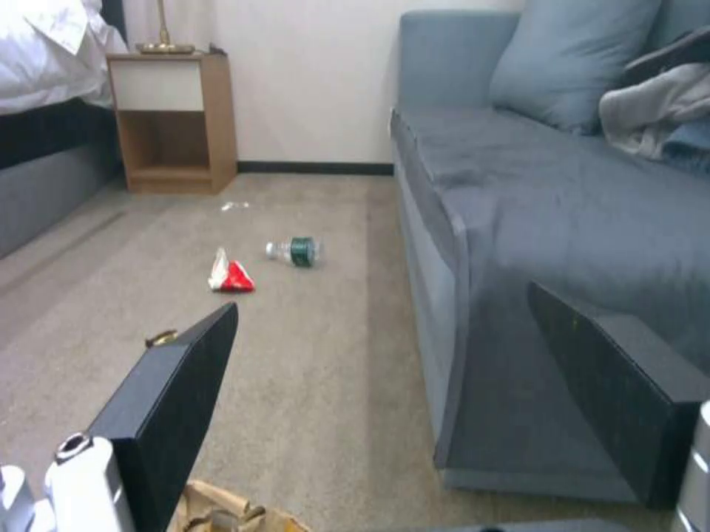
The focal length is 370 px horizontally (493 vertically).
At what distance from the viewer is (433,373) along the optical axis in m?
0.508

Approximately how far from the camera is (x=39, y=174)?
1254mm

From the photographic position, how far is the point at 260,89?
1.804 m

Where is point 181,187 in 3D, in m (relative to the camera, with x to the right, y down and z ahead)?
(-0.780, -0.254, 1.626)

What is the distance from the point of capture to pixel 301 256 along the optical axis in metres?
1.073

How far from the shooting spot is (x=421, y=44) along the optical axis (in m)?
1.573

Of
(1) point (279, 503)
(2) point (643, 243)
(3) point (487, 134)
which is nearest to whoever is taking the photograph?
(2) point (643, 243)

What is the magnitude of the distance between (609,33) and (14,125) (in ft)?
5.843

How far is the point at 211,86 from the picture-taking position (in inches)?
61.77

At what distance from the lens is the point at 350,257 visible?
45.15 inches

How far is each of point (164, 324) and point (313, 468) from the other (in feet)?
1.656

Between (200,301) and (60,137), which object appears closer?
(200,301)

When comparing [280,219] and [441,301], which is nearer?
[441,301]

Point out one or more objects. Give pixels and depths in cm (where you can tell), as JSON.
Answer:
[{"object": "clear green-labelled bottle", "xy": [295, 250]}, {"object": "red-white packet", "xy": [230, 273], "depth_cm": 98.6}, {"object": "crumpled brown paper bag", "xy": [222, 509], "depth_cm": 45.0}]

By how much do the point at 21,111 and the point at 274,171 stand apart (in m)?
1.000

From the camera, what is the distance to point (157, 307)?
0.915 m

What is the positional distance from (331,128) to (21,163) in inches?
47.82

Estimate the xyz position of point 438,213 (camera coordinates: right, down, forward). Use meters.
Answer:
(0.117, -0.051, 0.512)
